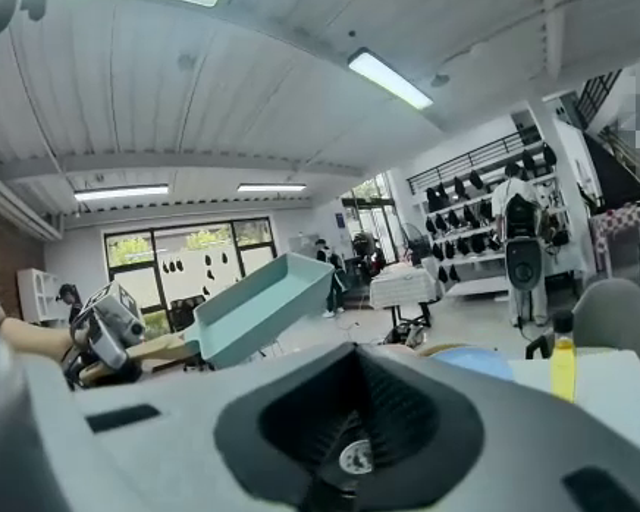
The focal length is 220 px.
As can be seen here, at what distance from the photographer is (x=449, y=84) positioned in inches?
79.97

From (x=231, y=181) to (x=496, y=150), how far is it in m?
8.641

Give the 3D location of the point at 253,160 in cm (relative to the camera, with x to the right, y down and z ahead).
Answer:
(-105.5, -143.2, 323.0)

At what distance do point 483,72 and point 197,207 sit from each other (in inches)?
216.29

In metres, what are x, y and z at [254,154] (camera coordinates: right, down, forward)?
(-1.031, -1.513, 3.195)

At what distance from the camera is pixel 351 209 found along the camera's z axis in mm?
5907

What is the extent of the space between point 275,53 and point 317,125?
1.289 m

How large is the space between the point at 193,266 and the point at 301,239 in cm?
252.3

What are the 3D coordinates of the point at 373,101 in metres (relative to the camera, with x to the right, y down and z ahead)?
(0.606, -1.923, 2.334)

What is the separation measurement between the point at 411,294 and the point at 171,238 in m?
4.760

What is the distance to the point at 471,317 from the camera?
2.386 m

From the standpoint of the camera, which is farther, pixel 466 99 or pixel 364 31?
pixel 466 99

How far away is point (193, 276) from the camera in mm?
4644

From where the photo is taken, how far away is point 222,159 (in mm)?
2941

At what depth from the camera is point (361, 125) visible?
2.860 m

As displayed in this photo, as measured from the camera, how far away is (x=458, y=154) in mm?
6807

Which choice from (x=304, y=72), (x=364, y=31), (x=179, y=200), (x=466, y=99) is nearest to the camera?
(x=364, y=31)

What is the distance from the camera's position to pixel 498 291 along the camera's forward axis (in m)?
2.630

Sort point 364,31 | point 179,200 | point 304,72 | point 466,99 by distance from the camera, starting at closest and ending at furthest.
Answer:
1. point 364,31
2. point 304,72
3. point 466,99
4. point 179,200

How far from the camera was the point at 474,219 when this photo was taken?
8.295 ft

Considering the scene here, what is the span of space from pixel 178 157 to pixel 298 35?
213.6 cm

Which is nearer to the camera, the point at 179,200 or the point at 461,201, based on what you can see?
the point at 461,201
